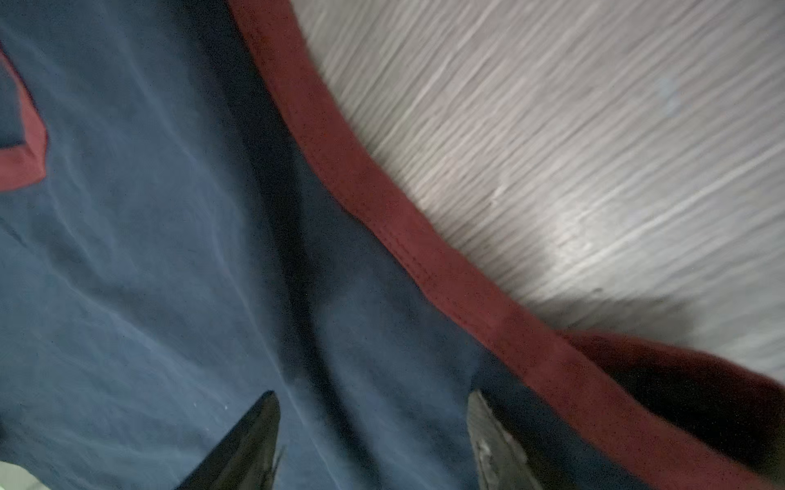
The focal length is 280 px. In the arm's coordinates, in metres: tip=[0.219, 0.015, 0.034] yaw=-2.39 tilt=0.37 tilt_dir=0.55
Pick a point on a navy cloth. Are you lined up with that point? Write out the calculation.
Navy cloth: at (197, 286)
Spot straight below the gripper: (389, 372)
Offset right in the image ≈ -0.081 m
Offset up in the image ≈ 0.023 m
Image right, in the arm's axes = (cos(yaw), sin(yaw)) = (cos(-2.39), sin(-2.39)) = (-0.731, -0.683)
Image up, in the arm's axes = (-sin(yaw), cos(yaw)) = (0.683, -0.731)
Move = offset right × image right + offset up × image up = -0.081 × (-0.731, -0.683) + 0.023 × (0.683, -0.731) = (0.075, 0.039) m
Goal = tip + move = (0.219, 0.015) + (0.075, 0.039) = (0.294, 0.054) m
Length of the move = √(0.075² + 0.039²) = 0.085 m
Lined up (within 0.02 m)? 0.085 ≥ 0.02, so no
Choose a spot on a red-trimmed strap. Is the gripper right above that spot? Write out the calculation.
Red-trimmed strap: at (263, 23)
Spot straight below the gripper: (389, 372)
Offset right in the image ≈ -0.043 m
Offset up in the image ≈ 0.108 m
Image right, in the arm's axes = (cos(yaw), sin(yaw)) = (cos(-2.39), sin(-2.39)) = (-0.731, -0.683)
Image up, in the arm's axes = (-sin(yaw), cos(yaw)) = (0.683, -0.731)
Move = offset right × image right + offset up × image up = -0.043 × (-0.731, -0.683) + 0.108 × (0.683, -0.731) = (0.105, -0.050) m
Goal = tip + move = (0.219, 0.015) + (0.105, -0.050) = (0.324, -0.035) m
Length of the move = √(0.105² + (-0.050)²) = 0.116 m
Lined up (within 0.02 m)? 0.116 ≥ 0.02, so no
